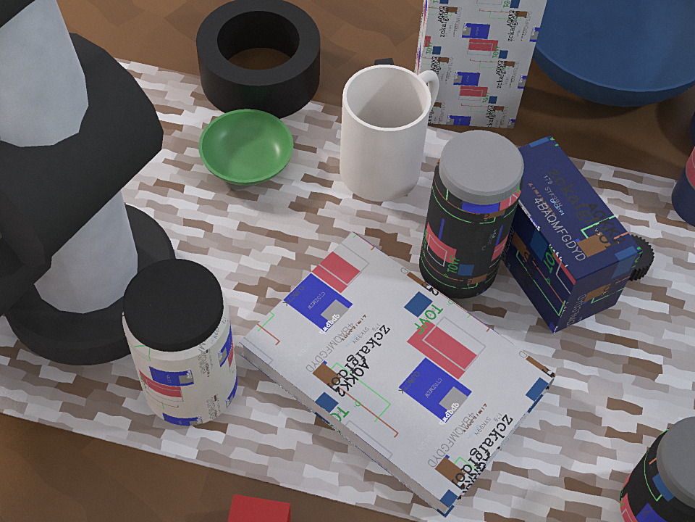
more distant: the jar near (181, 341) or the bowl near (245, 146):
The bowl
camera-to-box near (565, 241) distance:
30 in
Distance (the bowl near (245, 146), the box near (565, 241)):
12 in
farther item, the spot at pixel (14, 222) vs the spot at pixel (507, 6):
The spot at pixel (507, 6)
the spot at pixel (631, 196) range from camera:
35 in
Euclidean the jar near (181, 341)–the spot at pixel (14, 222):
5 in
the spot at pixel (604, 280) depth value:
30 in
